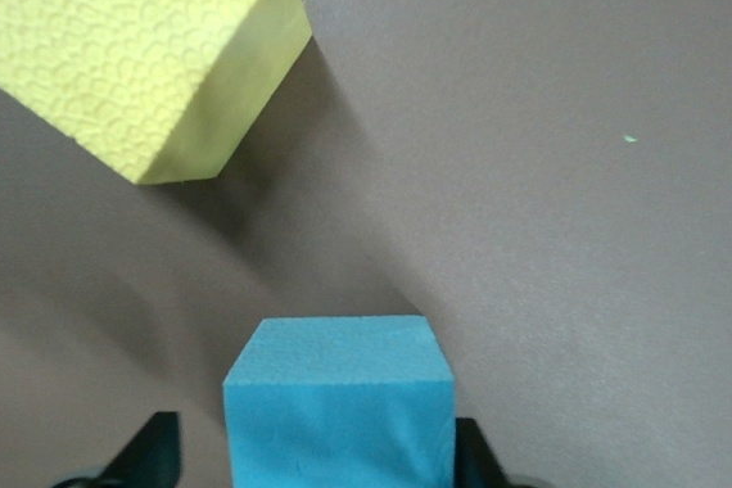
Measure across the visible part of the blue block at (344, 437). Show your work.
Real size: about 5.4 cm
Endpoints: (229, 437), (453, 437)
Apparent size = 453 - 229 = 224 px
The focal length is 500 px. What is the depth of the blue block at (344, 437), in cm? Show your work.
Distance from the camera = focal length * real size / apparent size = 500 * 5.4 / 224 = 12.1 cm
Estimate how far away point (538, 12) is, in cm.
16.2
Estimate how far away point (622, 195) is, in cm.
17.0
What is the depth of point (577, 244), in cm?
17.3
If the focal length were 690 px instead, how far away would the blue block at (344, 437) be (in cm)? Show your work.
Distance from the camera = focal length * real size / apparent size = 690 * 5.4 / 224 = 16.6 cm
